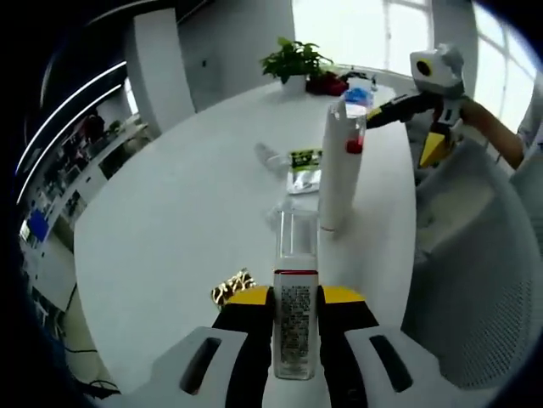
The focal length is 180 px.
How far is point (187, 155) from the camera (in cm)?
49.5
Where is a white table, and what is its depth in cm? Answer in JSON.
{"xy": [187, 212], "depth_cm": 32.1}
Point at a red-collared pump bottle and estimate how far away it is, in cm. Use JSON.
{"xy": [355, 136], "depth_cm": 17.9}
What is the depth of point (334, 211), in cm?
19.7
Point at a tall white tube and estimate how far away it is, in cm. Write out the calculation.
Location: (338, 178)
Opposite edges: (321, 163), (342, 165)
Apparent size = sqrt((342 - 321)^2 + (165 - 163)^2) = 21 px
Actual size ≈ 1.9 cm
Depth = focal length * actual size / apparent size = 180 * 1.9 / 21 = 16.3 cm
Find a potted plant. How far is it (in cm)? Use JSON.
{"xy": [292, 59], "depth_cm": 71.5}
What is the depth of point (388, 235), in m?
0.244
